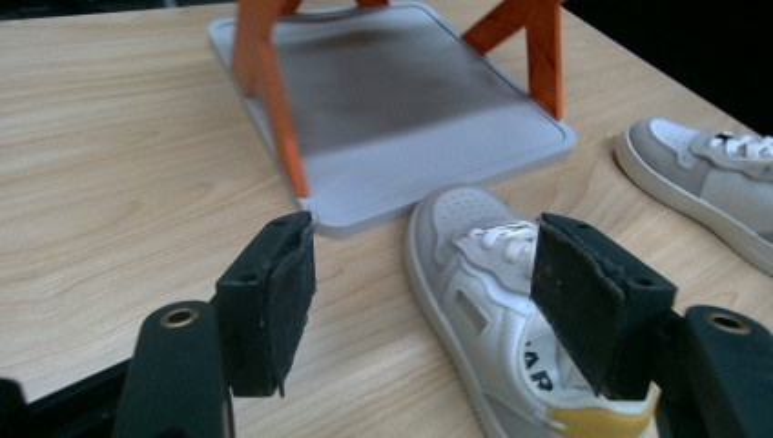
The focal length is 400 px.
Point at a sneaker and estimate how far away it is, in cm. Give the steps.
Location: (704, 170)
Endpoints: (689, 216), (743, 136)
Apparent span = √((743 − 689)² + (216 − 136)²) = 97 px
True span ≈ 7.0 cm
Depth = focal length × true span ÷ apparent span = 400 × 7.0 ÷ 97 = 28.9 cm
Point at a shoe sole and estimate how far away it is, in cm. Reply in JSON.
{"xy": [737, 234], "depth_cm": 29.6}
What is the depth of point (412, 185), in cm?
27.4
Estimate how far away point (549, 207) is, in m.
0.29
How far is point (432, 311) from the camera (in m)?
0.21
